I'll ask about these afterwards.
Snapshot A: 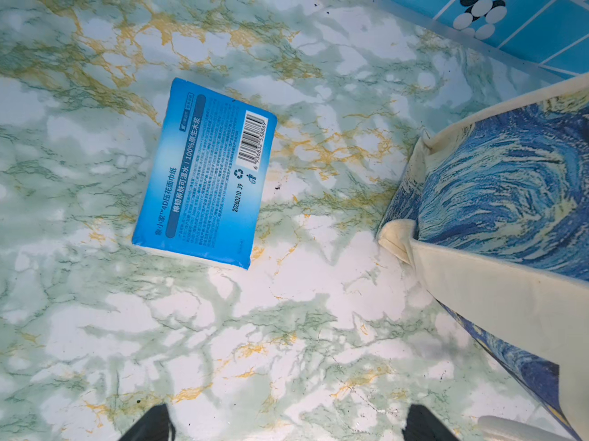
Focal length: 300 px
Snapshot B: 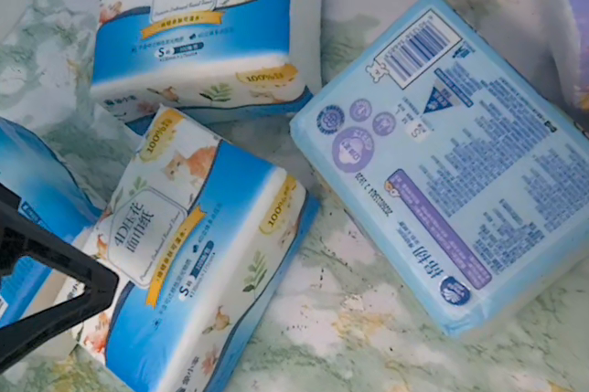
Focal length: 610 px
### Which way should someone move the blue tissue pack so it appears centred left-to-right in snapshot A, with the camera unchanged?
Right

